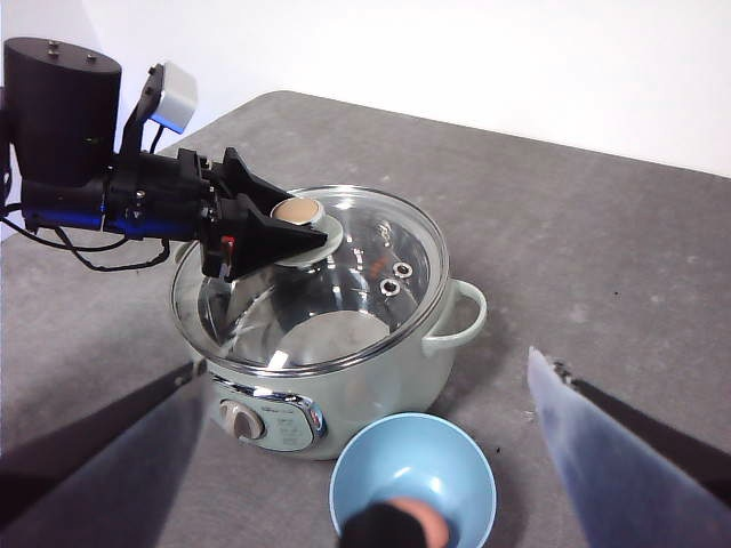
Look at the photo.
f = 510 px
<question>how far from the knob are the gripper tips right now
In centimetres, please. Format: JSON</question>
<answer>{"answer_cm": 29.2}</answer>
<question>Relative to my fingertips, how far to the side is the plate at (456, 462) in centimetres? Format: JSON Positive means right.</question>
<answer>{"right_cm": 6.5}</answer>
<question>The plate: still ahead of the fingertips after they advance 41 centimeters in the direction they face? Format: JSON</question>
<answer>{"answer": false}</answer>
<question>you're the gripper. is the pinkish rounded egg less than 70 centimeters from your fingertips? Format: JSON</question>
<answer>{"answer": true}</answer>
